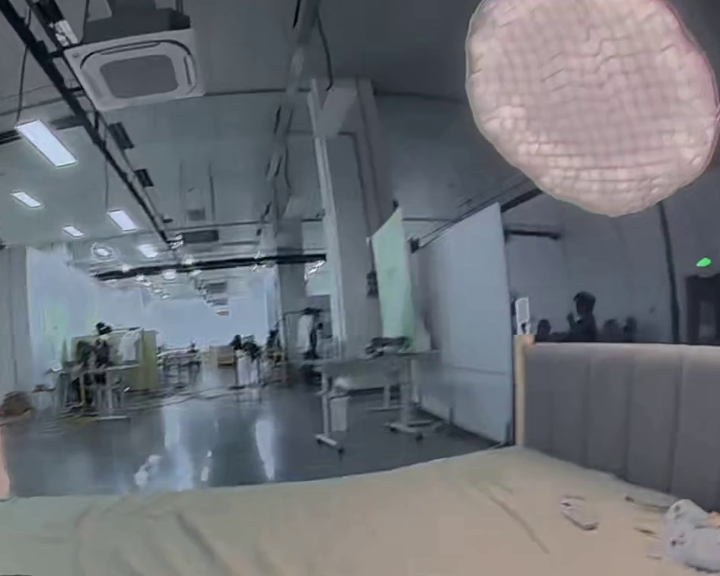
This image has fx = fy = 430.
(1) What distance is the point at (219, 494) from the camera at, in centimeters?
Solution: Around 104 cm.
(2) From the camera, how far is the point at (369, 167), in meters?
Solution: Around 7.13 m.
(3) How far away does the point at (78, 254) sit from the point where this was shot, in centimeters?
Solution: Around 716 cm.
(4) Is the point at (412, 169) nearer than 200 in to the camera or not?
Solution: No.
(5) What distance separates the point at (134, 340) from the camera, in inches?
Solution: Around 269 in.
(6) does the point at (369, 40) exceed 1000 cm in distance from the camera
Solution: No.
